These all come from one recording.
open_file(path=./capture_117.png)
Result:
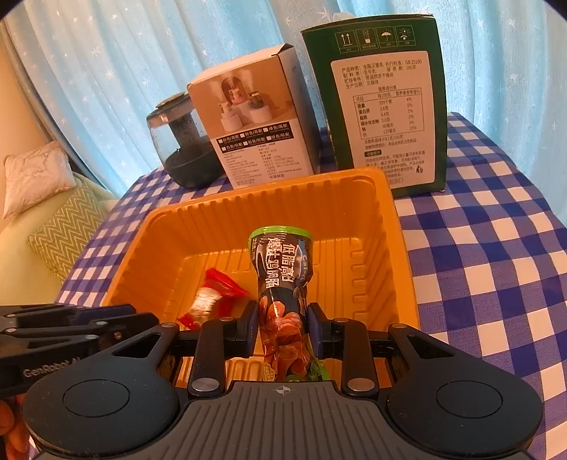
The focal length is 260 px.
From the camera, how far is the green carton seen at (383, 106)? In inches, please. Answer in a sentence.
The camera sees the green carton seen at (383, 106) at a depth of 8.4 inches.

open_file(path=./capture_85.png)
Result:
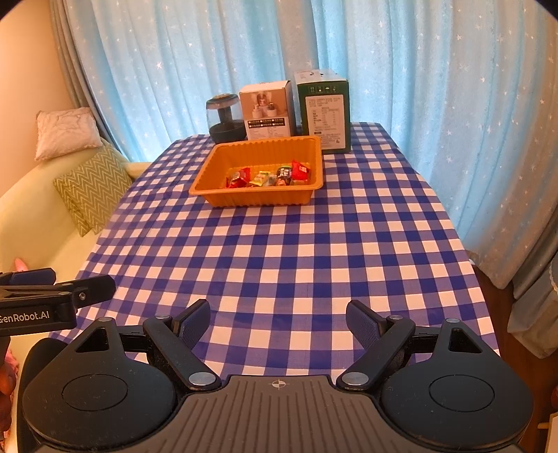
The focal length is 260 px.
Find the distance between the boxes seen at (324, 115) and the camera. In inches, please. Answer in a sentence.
The boxes seen at (324, 115) appears at a camera distance of 23.6 inches.

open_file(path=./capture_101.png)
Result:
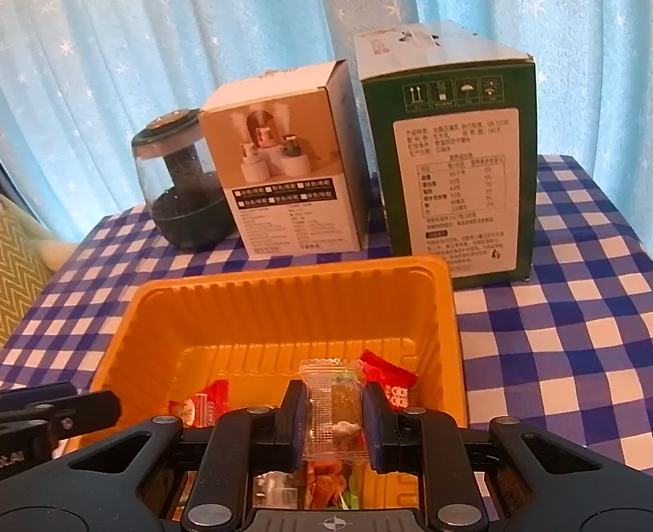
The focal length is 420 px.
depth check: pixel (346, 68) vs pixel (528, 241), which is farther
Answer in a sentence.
Looking at pixel (346, 68) and pixel (528, 241), the one further back is pixel (346, 68).

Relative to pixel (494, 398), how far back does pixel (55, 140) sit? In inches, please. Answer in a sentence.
Behind pixel (494, 398), at a greater camera distance, sits pixel (55, 140), by 27.6 inches.

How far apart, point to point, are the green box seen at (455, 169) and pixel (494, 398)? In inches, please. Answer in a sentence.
The segment joining the green box seen at (455, 169) and pixel (494, 398) has a length of 6.8 inches.

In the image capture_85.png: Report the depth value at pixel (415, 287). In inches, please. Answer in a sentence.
Along the camera's viewing axis, pixel (415, 287) is 14.1 inches out.

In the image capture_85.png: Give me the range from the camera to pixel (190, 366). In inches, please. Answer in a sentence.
From the lens, pixel (190, 366) is about 2.4 inches away.

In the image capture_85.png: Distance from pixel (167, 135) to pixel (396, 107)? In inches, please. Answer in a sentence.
The distance of pixel (396, 107) from pixel (167, 135) is about 44.9 inches.

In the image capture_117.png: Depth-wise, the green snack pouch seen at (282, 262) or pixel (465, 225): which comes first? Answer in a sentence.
In the comparison between the green snack pouch seen at (282, 262) and pixel (465, 225), the closer to the camera is the green snack pouch seen at (282, 262).

